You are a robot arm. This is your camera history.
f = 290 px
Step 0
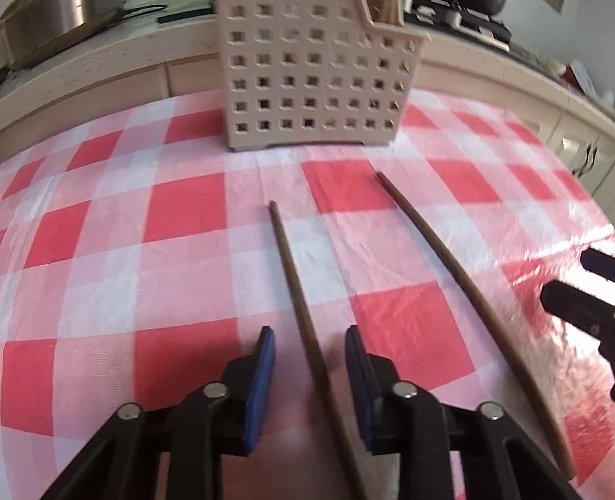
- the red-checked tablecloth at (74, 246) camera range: 15.7 cm.
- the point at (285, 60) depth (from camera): 16.9 cm.
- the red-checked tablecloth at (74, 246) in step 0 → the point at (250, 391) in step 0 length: 17.1 cm.
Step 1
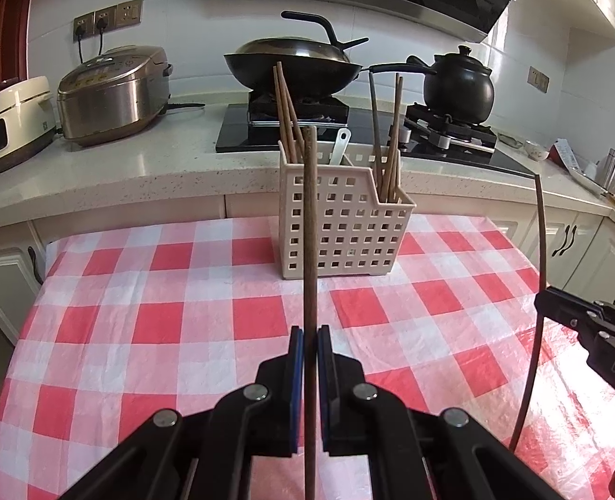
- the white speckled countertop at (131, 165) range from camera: 39.1 cm.
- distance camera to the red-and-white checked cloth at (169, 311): 29.6 cm.
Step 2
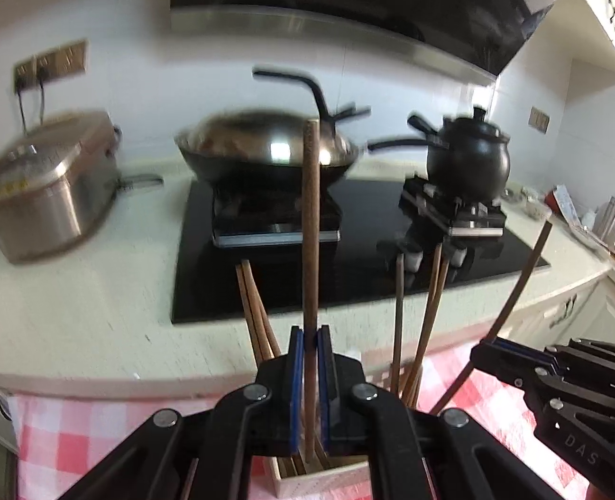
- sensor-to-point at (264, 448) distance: 6.5 cm.
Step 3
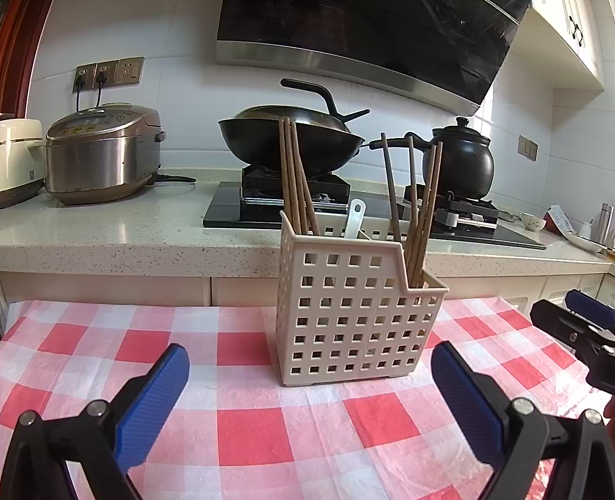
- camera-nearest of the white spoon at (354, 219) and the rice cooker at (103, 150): The white spoon.
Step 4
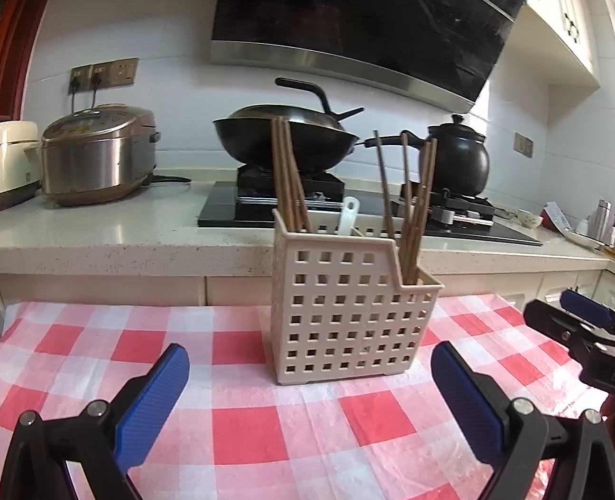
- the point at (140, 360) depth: 25.1 cm.
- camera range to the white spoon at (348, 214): 28.5 cm.
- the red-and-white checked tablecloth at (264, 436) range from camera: 19.6 cm.
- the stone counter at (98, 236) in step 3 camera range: 30.9 cm.
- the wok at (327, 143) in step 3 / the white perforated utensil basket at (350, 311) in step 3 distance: 35.8 cm.
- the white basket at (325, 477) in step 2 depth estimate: 16.7 cm.
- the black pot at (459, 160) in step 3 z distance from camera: 65.3 cm.
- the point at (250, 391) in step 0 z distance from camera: 7.9 cm.
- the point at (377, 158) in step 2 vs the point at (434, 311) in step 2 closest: The point at (434, 311) in step 2.
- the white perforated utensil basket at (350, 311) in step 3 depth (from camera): 23.2 cm.
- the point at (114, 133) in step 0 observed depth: 24.6 cm.
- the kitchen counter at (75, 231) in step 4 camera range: 32.2 cm.
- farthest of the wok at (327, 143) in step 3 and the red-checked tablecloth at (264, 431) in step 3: The wok.
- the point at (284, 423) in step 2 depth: 6.9 cm.
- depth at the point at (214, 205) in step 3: 48.2 cm.
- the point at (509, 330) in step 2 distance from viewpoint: 52.3 cm.
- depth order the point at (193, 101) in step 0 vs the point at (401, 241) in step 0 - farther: The point at (193, 101) in step 0.
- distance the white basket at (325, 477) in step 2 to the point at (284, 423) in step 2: 15.5 cm.
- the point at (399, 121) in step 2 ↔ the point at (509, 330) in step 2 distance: 65.9 cm.
